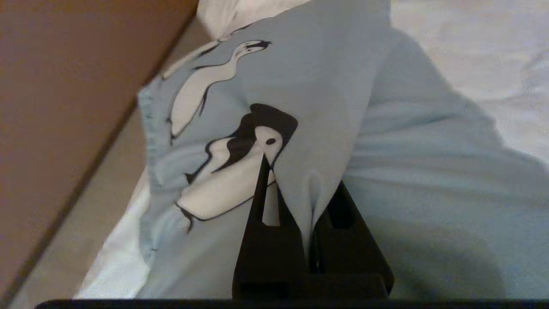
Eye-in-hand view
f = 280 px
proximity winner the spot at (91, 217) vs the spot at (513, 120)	the spot at (513, 120)
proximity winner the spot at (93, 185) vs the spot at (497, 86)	the spot at (497, 86)
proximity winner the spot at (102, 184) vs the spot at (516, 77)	the spot at (516, 77)
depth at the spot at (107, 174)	1297 mm
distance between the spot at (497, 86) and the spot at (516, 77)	47 mm
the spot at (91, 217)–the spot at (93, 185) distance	150 mm
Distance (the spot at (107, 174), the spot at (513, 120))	1474 mm
